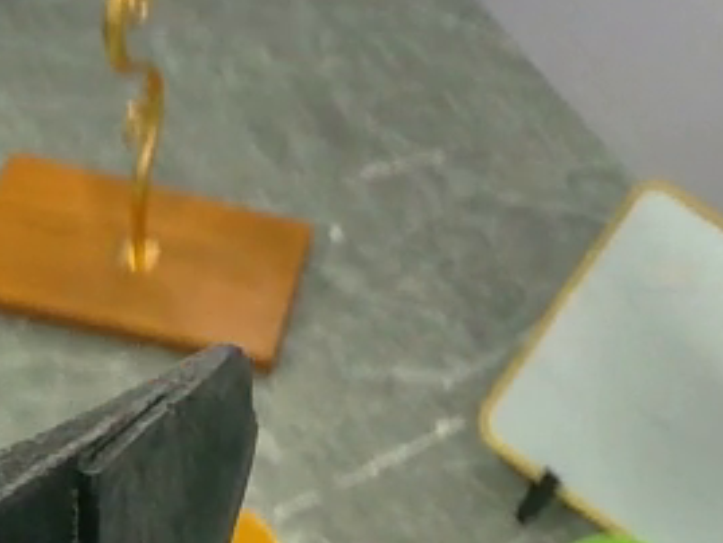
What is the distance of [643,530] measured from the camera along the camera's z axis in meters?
0.656

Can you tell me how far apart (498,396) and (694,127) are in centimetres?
29.4

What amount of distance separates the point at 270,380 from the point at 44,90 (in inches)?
12.02

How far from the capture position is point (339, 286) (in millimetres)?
783

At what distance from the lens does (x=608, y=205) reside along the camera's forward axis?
876 mm

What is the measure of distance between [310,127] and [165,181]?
12.7 cm

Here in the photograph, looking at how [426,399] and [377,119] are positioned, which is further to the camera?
[377,119]

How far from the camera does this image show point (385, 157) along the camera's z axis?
0.869m

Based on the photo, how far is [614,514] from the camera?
0.661 meters

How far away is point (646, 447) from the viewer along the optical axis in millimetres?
665

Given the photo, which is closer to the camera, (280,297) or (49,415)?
(49,415)

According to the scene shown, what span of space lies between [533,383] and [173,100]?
378 millimetres

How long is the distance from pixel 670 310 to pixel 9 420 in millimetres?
413

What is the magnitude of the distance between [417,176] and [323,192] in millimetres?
79

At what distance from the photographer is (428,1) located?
100.5cm

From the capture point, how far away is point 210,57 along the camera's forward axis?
0.910 m

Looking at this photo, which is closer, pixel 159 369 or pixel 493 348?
pixel 159 369

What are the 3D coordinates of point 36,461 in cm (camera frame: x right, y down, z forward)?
(-2.9, 1.7, 10.5)

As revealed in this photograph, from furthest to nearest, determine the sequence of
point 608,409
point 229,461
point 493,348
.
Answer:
point 493,348, point 608,409, point 229,461

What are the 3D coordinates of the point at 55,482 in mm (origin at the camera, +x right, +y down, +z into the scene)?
(-26, 18, 99)

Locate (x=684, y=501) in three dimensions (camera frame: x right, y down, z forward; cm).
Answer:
(20.4, 14.8, 65.4)

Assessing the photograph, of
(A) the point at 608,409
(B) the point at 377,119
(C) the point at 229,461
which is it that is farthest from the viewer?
(B) the point at 377,119

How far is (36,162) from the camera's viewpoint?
0.785 metres
